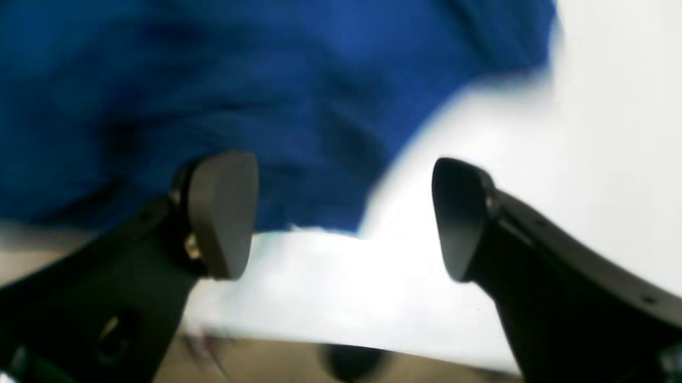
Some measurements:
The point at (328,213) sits 226 millimetres from the camera.
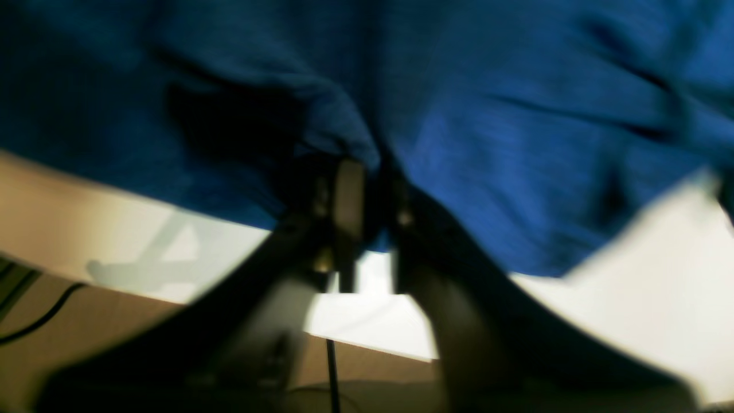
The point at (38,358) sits 976 millimetres from the camera.
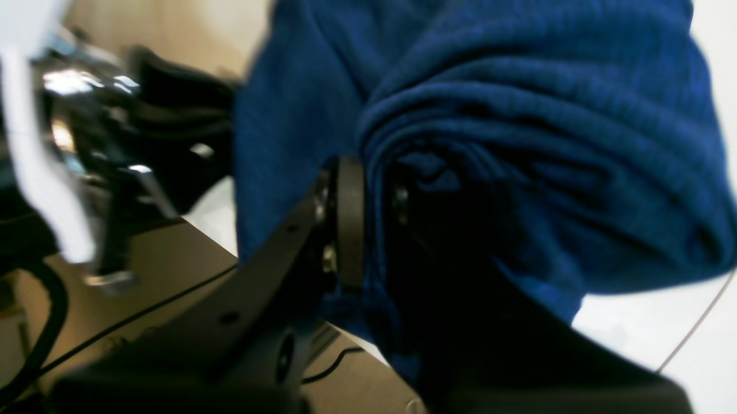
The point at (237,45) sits 212 millimetres from the camera.
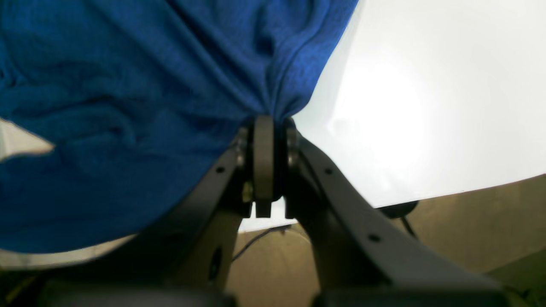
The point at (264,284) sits 1264 millimetres from the camera.
